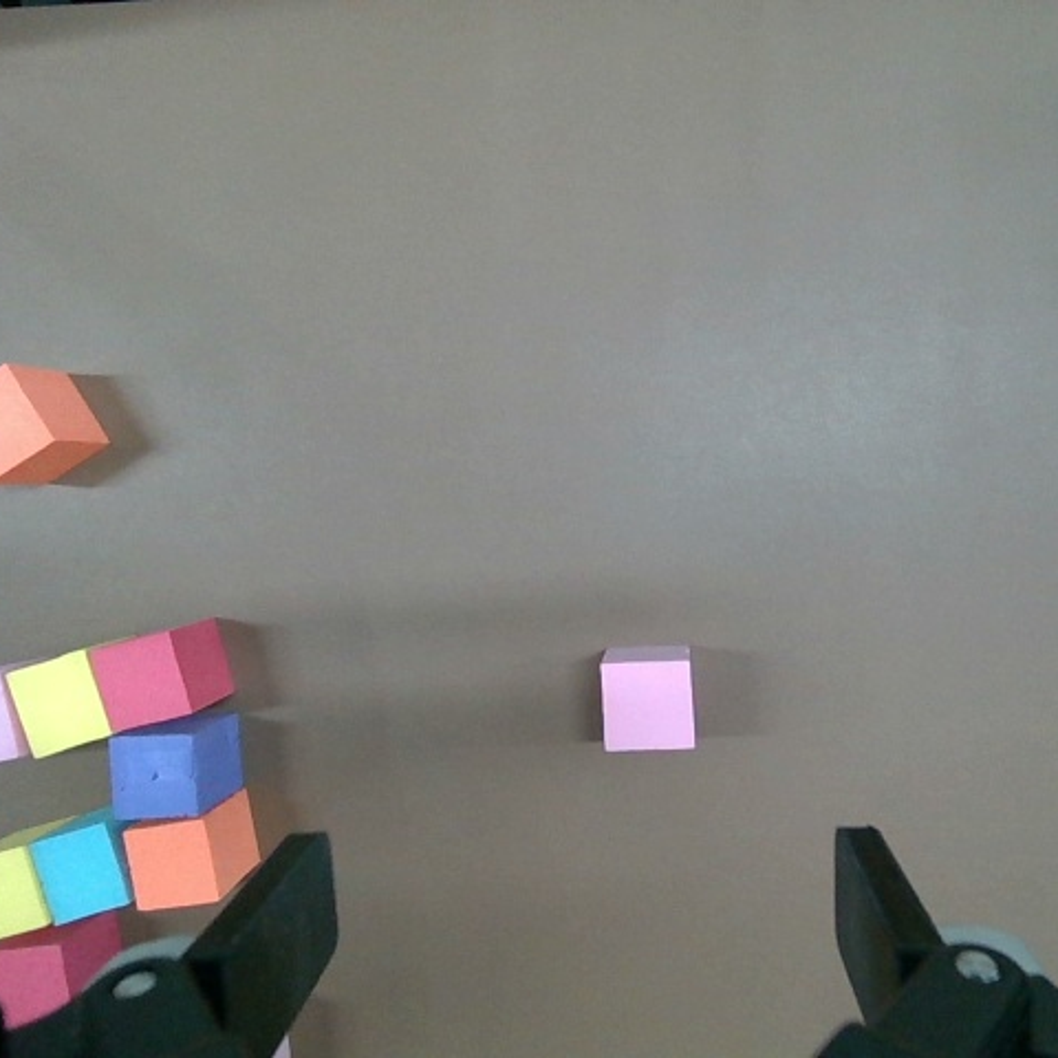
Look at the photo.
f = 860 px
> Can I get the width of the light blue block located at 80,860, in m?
0.064 m
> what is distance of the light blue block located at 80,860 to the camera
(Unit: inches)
23.3 in
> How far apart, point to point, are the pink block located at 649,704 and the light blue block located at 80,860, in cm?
41.5 cm
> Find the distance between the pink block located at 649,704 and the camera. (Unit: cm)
56.4 cm
